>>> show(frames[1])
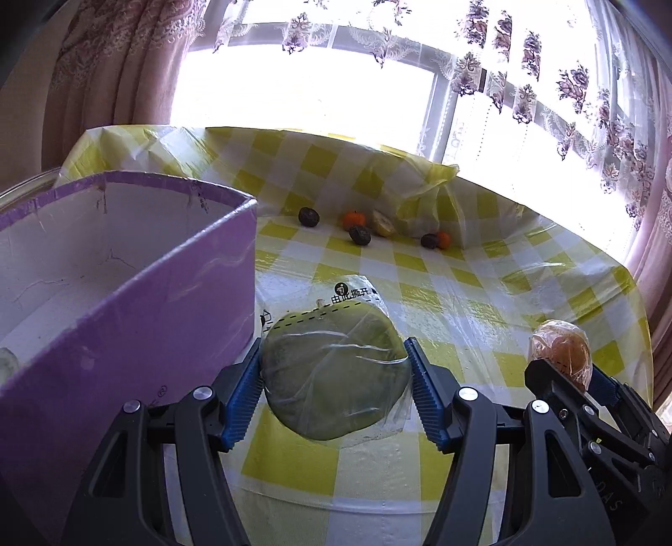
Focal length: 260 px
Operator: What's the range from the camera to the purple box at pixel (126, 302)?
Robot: About 6.6 cm.
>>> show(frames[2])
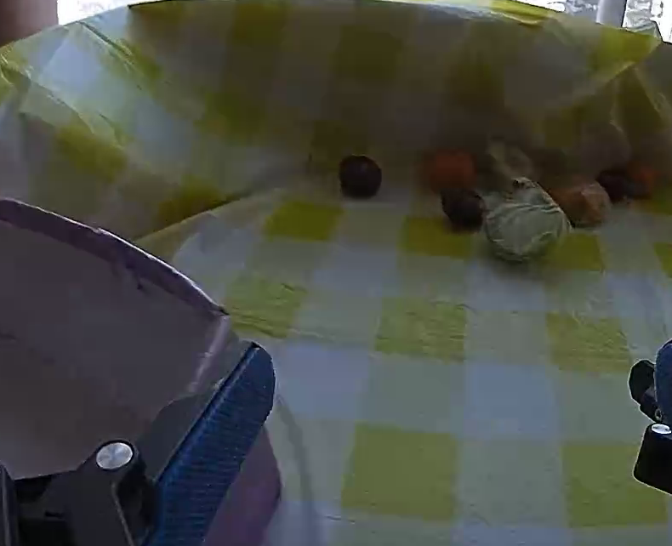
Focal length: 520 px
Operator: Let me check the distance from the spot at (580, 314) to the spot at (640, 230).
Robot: About 15.4 cm.
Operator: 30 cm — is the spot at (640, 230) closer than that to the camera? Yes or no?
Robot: No.
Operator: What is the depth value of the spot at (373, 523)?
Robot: About 24.2 cm.
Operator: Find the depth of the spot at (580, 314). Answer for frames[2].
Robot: About 35.0 cm.
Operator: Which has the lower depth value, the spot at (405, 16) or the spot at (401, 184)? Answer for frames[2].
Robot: The spot at (405, 16).
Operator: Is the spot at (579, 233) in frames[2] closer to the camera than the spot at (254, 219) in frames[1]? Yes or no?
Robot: No.
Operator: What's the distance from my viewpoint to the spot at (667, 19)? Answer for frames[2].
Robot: About 45.2 cm.
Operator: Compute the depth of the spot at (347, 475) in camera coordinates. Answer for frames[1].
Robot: About 12.9 cm.
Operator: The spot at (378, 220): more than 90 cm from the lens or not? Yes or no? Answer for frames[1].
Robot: No.
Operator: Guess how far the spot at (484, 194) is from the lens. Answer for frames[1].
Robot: About 50.6 cm.
